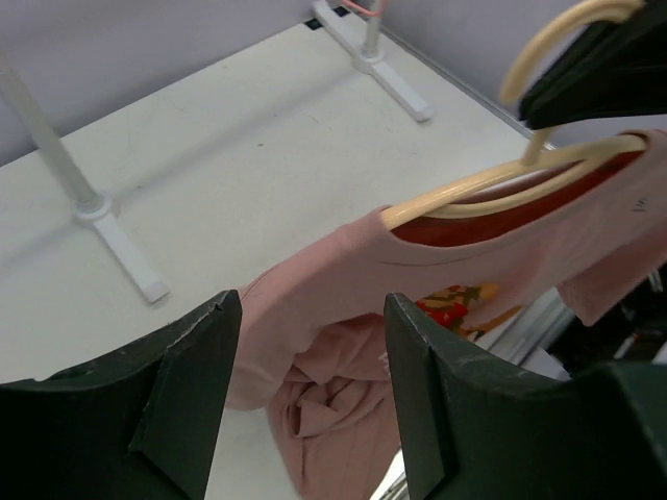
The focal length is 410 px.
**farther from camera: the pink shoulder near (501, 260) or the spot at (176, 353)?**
Farther: the pink shoulder near (501, 260)

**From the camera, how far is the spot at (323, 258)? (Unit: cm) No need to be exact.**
Around 23 cm.

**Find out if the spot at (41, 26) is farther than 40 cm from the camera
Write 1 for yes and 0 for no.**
1

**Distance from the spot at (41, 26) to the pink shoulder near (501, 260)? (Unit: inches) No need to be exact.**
Around 26 in, point to point.

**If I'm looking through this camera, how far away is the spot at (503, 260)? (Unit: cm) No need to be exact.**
Estimated at 30 cm.

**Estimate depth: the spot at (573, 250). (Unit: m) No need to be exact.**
Close to 0.32 m.

